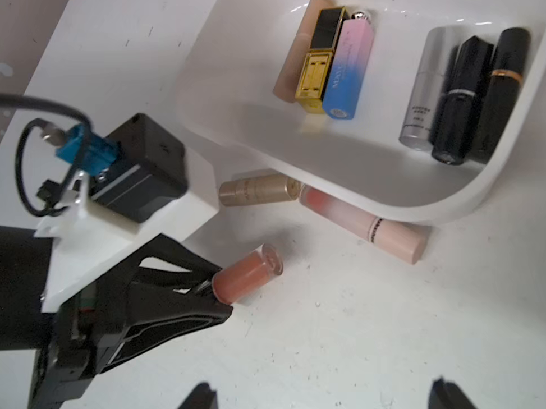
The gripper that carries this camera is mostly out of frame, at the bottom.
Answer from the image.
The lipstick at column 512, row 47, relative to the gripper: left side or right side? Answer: right
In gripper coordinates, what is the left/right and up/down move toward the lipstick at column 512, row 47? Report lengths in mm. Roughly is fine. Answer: 116 millimetres to the right / 55 millimetres up
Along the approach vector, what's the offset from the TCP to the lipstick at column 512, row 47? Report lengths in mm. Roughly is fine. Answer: roughly 182 millimetres
